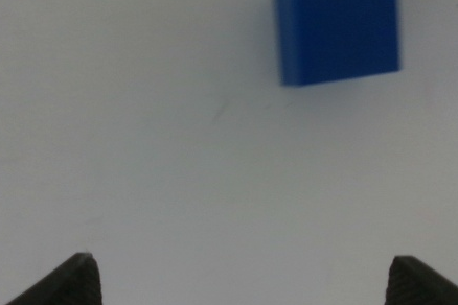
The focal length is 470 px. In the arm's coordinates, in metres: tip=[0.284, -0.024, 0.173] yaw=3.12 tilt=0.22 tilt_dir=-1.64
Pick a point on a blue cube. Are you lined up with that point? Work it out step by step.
Blue cube: at (335, 6)
Spot straight below the gripper: (228, 176)
Offset right in the image ≈ 0.045 m
Offset up in the image ≈ 0.088 m
Image right, in the arm's axes = (cos(yaw), sin(yaw)) = (cos(3.12), sin(3.12)) = (-1.000, 0.022)
Image up, in the arm's axes = (-sin(yaw), cos(yaw)) = (-0.022, -1.000)
Move = offset right * image right + offset up * image up = 0.045 * (-1.000, 0.022) + 0.088 * (-0.022, -1.000) = (-0.047, -0.087) m
Goal = tip + move = (0.284, -0.024) + (-0.047, -0.087) = (0.237, -0.111) m
Length of the move = sqrt((-0.047)^2 + (-0.087)^2) = 0.099 m
Lined up (within 0.02 m)? 0.099 >= 0.02, so no
